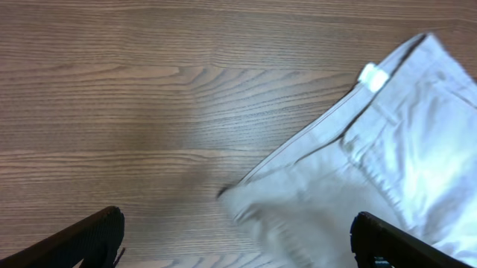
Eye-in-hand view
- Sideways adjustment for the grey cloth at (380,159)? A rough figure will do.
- 24 cm right
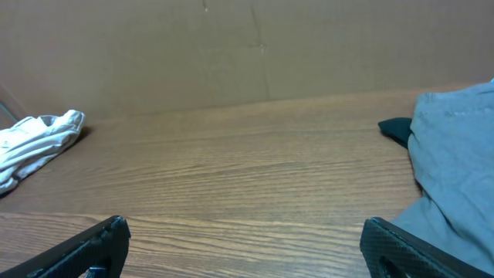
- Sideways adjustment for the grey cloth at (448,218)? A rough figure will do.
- 20 cm right
